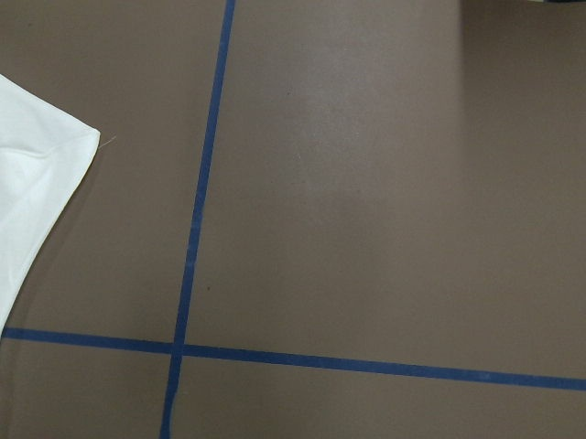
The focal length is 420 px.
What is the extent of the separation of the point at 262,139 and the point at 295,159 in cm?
4.0

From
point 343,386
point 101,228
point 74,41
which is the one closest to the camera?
point 343,386

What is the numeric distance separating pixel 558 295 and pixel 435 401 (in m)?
0.15

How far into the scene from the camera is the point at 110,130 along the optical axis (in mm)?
434

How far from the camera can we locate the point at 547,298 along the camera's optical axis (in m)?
0.40

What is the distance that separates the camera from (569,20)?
46.4cm

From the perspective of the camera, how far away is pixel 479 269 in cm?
40.5

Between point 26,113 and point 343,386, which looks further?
point 26,113

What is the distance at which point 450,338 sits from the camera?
0.39 meters

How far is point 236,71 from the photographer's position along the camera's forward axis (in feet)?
1.47

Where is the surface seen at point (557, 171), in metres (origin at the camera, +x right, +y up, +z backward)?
(0.265, 0.047, -0.426)

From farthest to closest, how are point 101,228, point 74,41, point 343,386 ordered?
point 74,41 → point 101,228 → point 343,386

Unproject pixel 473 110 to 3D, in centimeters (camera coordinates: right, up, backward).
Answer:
(18.7, 11.2, -44.0)

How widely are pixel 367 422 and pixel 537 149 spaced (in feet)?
1.04

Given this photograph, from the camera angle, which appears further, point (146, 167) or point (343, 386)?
point (146, 167)

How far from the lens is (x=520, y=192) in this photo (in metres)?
0.42

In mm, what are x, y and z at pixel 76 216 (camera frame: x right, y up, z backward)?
(-213, 2, -415)

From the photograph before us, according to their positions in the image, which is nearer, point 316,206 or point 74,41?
point 316,206

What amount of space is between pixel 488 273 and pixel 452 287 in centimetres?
3.8

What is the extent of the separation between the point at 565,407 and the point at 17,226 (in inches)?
21.22

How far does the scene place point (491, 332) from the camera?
0.39m

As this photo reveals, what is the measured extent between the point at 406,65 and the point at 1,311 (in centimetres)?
46.7

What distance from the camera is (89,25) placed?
0.46 meters
